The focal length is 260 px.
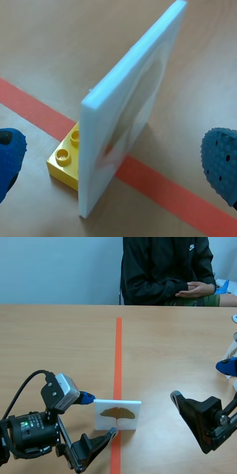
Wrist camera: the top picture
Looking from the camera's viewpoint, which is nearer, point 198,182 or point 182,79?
point 198,182

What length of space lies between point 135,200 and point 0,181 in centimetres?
9.2

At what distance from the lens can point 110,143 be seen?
0.117 metres

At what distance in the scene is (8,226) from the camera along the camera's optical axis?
0.144 meters

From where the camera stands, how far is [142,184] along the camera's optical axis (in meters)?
0.170

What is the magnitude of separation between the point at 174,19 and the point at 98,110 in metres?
0.064

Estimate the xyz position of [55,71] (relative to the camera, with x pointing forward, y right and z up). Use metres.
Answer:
(0.216, -0.053, 0.040)

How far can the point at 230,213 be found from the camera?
168 mm

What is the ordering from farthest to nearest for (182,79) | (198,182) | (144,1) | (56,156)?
(144,1) > (182,79) > (198,182) > (56,156)

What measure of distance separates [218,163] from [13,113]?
14.4cm

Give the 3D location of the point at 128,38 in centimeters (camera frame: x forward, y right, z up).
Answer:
(25.2, 0.9, 7.6)

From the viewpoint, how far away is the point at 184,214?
0.163 meters

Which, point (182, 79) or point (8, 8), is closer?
point (182, 79)

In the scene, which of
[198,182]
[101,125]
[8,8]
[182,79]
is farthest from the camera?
[8,8]

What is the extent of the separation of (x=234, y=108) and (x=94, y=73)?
0.389 feet

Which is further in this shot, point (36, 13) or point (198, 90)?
point (36, 13)

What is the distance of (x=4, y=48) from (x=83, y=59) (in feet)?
0.234

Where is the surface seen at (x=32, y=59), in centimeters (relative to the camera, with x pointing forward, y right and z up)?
(22.0, -7.4, 5.1)

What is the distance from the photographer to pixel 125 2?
28.6cm

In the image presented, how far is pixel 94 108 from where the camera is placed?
79mm

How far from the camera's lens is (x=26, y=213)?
0.488 feet

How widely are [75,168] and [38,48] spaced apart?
0.131 meters

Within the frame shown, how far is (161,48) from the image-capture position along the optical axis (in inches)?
4.81
